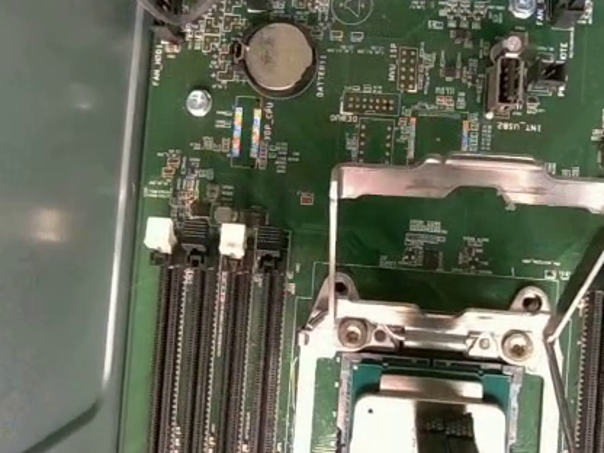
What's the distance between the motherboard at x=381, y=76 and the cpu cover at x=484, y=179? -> ~69 mm.
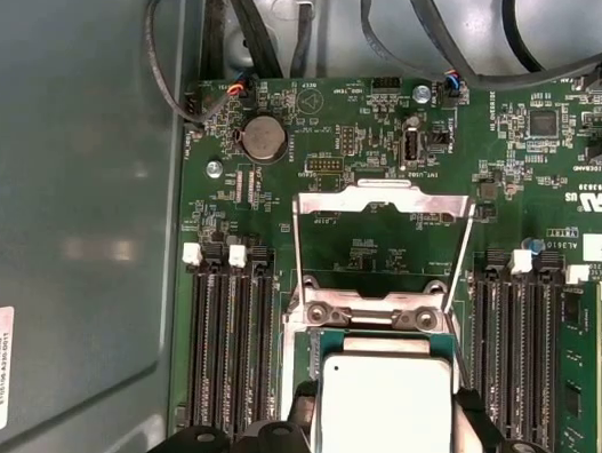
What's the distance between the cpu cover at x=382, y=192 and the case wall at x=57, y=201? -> ~99 mm.
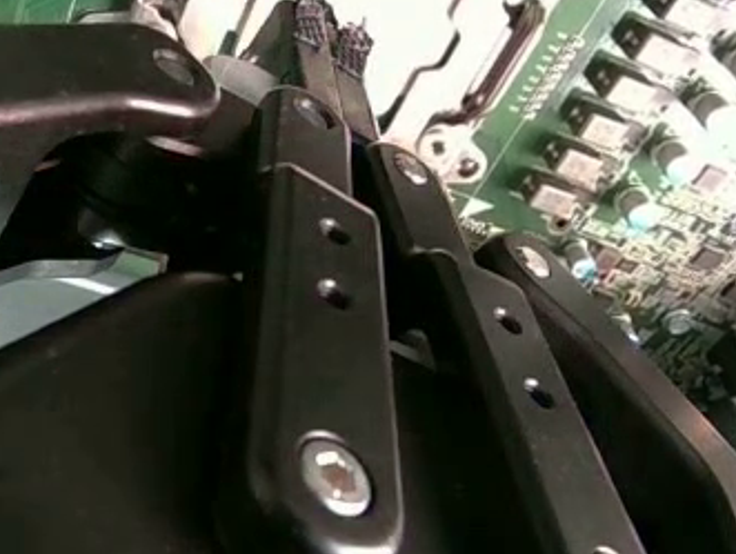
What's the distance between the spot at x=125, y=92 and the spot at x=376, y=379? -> ~50 mm.
